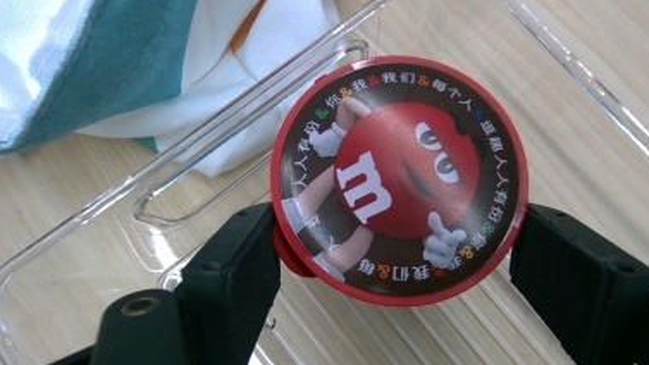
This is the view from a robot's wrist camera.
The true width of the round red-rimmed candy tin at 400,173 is 2.2 in.
